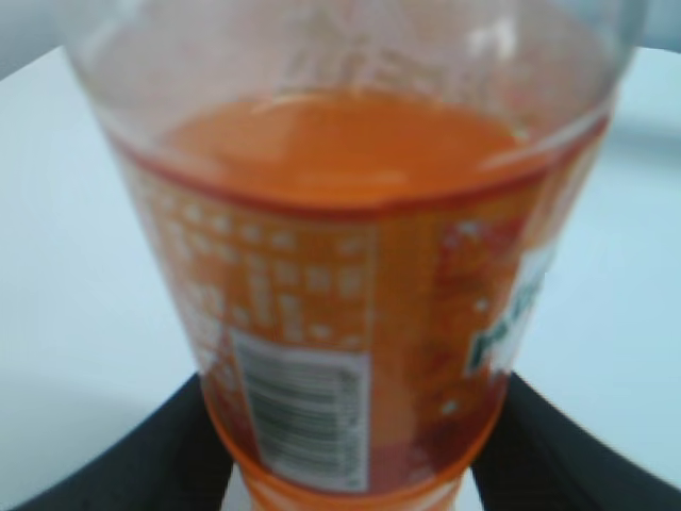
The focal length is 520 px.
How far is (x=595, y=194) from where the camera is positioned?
30.9 cm

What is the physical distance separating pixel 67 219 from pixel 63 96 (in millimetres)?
147

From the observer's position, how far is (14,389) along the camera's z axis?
0.199 metres

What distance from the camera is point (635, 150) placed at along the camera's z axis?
347mm

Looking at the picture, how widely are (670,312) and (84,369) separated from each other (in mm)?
256

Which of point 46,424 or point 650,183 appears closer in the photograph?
point 46,424

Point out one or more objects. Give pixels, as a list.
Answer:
- bottle (352, 266)

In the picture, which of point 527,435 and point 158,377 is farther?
point 158,377

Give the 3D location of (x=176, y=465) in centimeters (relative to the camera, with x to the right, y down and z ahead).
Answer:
(-2.5, 3.4, 7.9)

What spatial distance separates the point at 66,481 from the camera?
7.3 cm

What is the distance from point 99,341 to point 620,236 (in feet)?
0.857

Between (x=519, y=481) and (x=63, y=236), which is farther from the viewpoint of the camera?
(x=63, y=236)

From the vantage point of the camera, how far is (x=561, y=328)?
0.236 m

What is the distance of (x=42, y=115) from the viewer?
35.7 cm

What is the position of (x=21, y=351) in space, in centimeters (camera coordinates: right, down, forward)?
(-12.8, 4.5, 21.1)

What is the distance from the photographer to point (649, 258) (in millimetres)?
270

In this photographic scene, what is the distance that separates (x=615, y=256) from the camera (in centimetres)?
27.1

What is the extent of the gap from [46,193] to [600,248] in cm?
30.1
